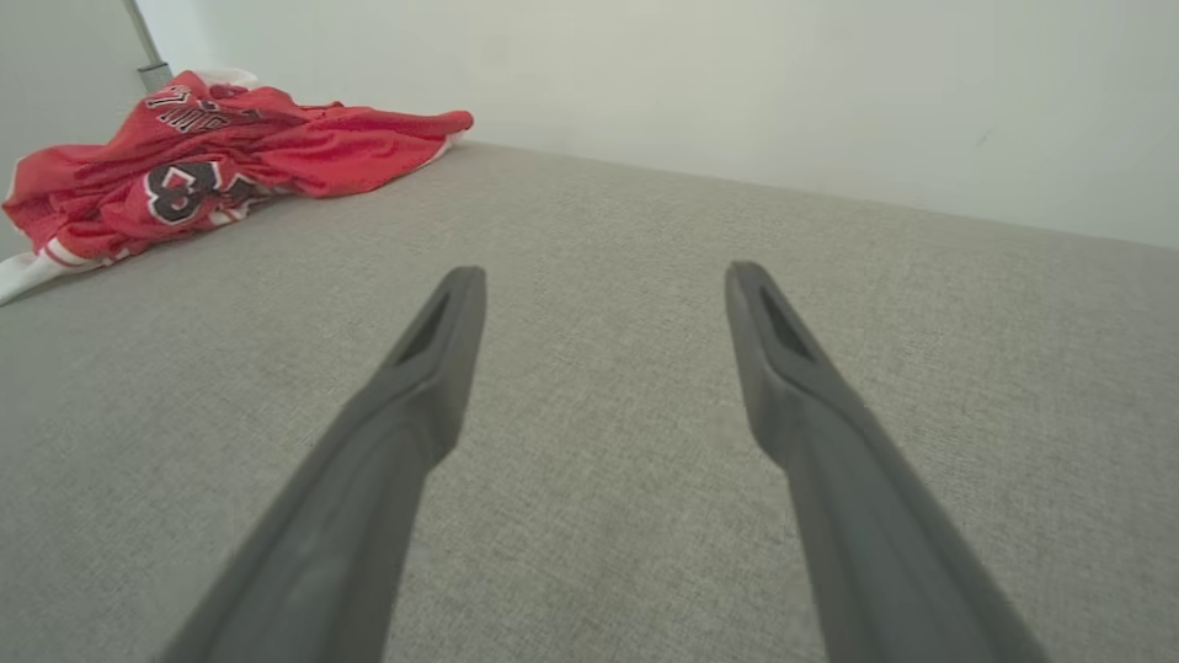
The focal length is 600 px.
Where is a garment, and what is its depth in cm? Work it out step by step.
Position in the image: (219, 148)
Endpoints: (166, 87), (210, 228)
Size in pixels = sqrt((210 - 166)^2 + (228 - 87)^2) = 148 px
Actual size: about 9.8 cm
Depth = focal length * actual size / size in pixels = 600 * 9.8 / 148 = 39.7 cm
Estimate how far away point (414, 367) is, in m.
0.09
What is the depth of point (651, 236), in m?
0.35
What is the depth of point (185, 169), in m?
0.39
